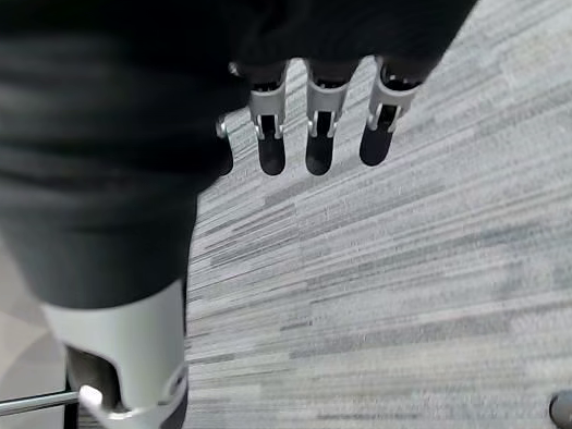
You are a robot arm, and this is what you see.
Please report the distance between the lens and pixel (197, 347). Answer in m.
about 0.841 m
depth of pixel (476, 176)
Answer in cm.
about 58.4 cm
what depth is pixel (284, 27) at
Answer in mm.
about 67 mm
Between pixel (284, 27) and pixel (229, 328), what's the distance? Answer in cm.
about 80.5 cm
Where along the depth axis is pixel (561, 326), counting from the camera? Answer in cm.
about 48.9 cm
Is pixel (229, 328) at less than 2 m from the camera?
yes
